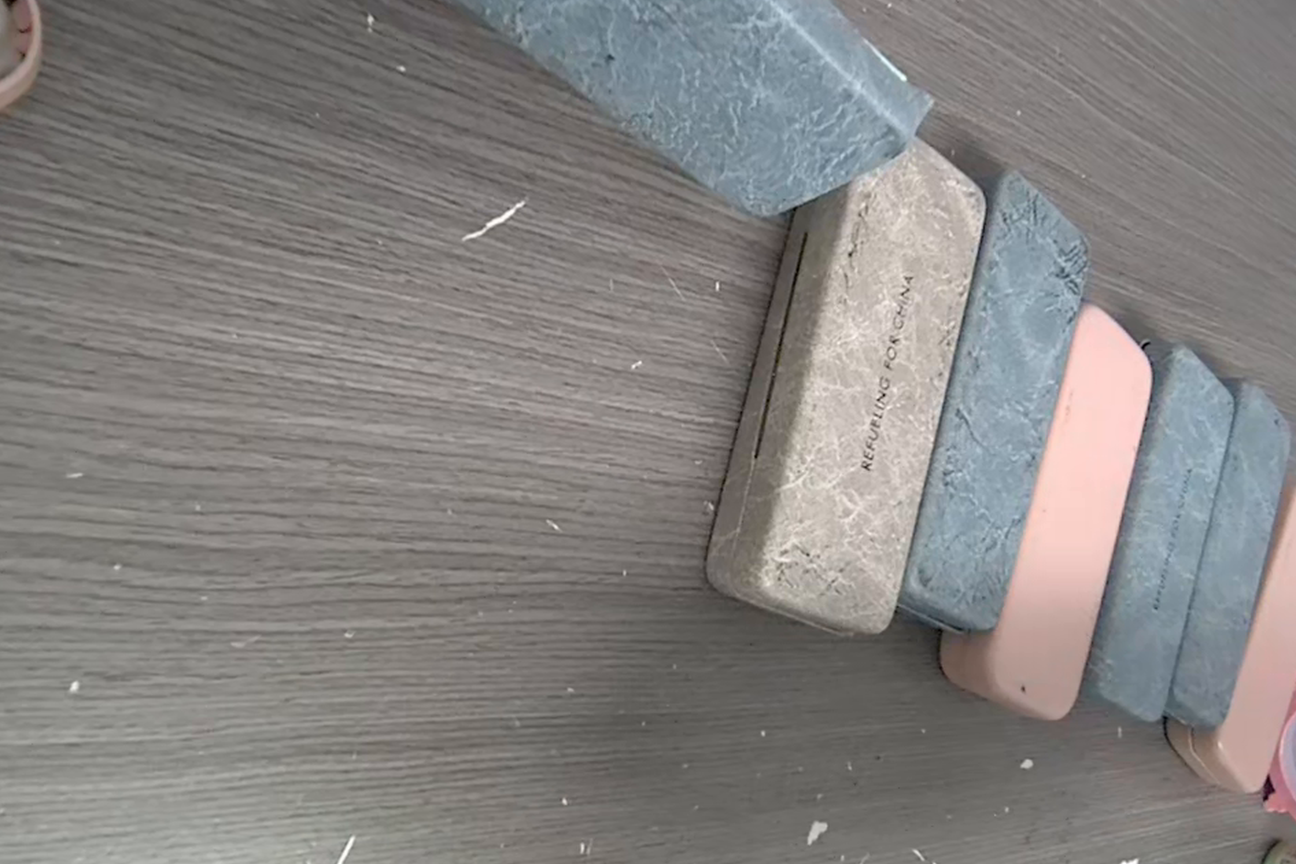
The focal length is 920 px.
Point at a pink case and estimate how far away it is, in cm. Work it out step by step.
Location: (1015, 663)
Edge pixels: (995, 701), (1143, 352)
Size in the image = √((1143 - 995)² + (701 - 352)²) = 379 px
Real size ≈ 16.7 cm
Depth = focal length × real size / size in the image = 920 × 16.7 / 379 = 40.5 cm
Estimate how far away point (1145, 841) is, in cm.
50.0
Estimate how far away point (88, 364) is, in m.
0.213
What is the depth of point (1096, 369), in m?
0.396
